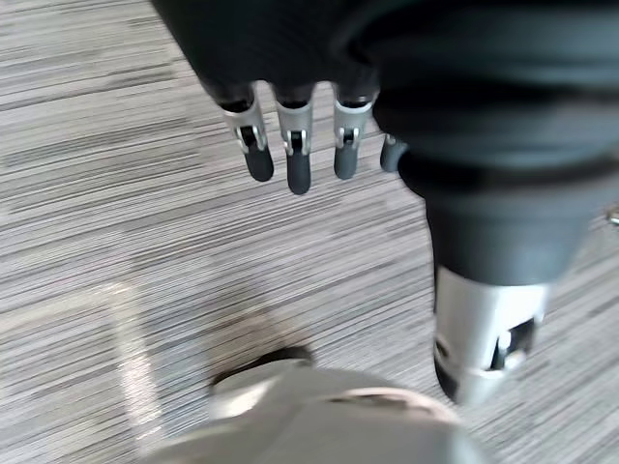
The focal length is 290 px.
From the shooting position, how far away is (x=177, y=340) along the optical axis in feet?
1.723

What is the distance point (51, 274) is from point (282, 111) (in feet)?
1.986

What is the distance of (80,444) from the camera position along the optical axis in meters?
0.463

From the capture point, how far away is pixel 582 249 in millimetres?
781

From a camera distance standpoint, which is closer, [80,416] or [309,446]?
[309,446]

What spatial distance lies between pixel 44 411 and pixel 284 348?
0.394 meters

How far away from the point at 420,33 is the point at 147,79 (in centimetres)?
78.4

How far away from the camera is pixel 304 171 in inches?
6.27

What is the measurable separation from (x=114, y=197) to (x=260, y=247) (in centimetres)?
29.4

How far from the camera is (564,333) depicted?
70.2 cm

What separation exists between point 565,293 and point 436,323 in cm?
87.9

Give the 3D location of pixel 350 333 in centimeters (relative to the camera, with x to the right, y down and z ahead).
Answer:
(6.3, 18.4, 58.7)

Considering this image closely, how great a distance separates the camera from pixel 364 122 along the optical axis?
133 millimetres

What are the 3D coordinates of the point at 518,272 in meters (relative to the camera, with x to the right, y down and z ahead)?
(0.039, 0.006, 0.057)

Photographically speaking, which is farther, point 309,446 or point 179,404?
point 179,404

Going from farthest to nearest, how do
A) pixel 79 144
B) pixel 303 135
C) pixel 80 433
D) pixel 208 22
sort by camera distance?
pixel 79 144 → pixel 80 433 → pixel 303 135 → pixel 208 22

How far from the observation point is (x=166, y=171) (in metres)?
0.599

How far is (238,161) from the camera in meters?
0.635

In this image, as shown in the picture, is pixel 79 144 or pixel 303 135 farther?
pixel 79 144

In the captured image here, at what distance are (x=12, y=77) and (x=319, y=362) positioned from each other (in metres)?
0.847

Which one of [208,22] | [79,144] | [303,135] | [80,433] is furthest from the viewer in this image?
[79,144]

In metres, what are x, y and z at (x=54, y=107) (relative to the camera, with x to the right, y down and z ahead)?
(-0.534, -0.270, 0.587)

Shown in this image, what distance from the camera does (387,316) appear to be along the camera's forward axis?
0.612 meters
